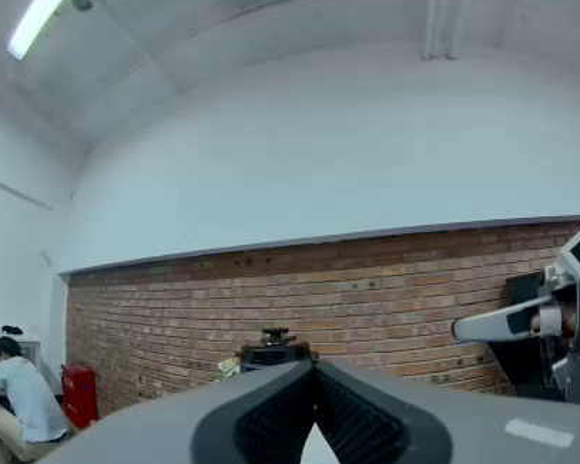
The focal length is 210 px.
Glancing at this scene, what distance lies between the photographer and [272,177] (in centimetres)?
116.9

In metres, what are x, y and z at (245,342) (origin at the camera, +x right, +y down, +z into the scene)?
(-0.240, 0.572, 1.032)

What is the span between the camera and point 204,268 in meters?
1.266

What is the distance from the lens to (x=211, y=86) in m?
1.784

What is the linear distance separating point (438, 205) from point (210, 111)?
5.685ft

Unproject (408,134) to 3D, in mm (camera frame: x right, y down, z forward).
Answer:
(624, -543, 1028)

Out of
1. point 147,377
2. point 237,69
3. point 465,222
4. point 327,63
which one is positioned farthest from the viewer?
point 237,69

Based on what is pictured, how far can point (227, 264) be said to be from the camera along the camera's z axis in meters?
1.228

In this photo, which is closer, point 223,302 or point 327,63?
point 223,302

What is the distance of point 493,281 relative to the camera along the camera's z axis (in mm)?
768

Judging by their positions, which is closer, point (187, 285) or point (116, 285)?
point (187, 285)

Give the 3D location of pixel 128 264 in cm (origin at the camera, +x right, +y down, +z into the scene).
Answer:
(-118.6, 20.8, 139.4)

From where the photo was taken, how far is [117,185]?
5.617ft

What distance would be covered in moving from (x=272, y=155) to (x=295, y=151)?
0.135 m

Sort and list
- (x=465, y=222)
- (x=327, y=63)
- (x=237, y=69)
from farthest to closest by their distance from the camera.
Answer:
1. (x=237, y=69)
2. (x=327, y=63)
3. (x=465, y=222)

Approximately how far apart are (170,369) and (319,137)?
65.35 inches

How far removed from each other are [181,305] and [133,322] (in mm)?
516

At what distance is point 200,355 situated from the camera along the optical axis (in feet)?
3.543

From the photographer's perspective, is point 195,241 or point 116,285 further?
point 116,285

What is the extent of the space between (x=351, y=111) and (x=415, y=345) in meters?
1.315

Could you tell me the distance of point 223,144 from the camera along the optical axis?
1.399 m

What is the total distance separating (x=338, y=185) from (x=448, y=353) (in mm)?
957

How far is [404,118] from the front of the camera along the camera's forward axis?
107.2 cm
